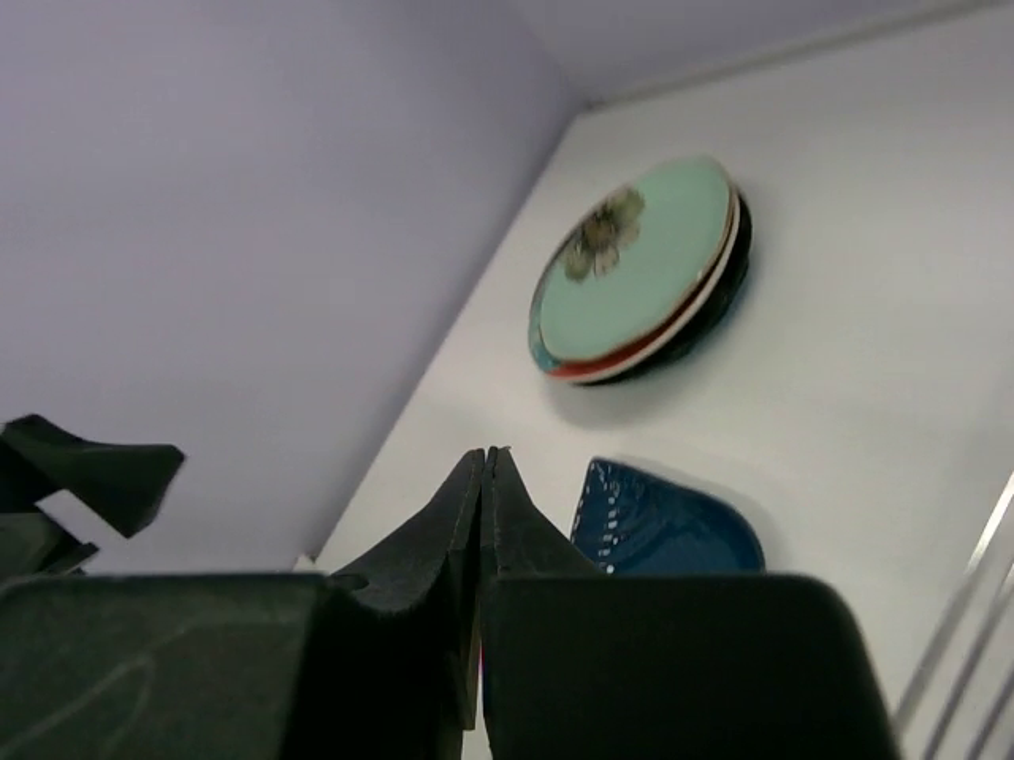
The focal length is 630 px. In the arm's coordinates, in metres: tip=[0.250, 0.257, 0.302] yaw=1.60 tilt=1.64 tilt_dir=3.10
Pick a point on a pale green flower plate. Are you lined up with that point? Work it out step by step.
Pale green flower plate: at (639, 254)
Spot straight below the gripper: (898, 730)
Gap right in the image ≈ -0.035 m
Gap up in the image ≈ 0.368 m
Image right, in the arm's axes = (cos(yaw), sin(yaw)) = (cos(1.60), sin(1.60)) = (-0.029, 1.000)
Image up, in the arm's axes = (-sin(yaw), cos(yaw)) = (-1.000, -0.029)
Move = gap right × image right + gap up × image up = -0.035 × (-0.029, 1.000) + 0.368 × (-1.000, -0.029) = (-0.367, -0.046) m
New position = tip + move = (0.250, 0.257) + (-0.367, -0.046) = (-0.117, 0.211) m
Distance to move = √((-0.367)² + (-0.046)²) = 0.370 m
Lined up (within 0.02 m)? 0.370 ≥ 0.02, so no
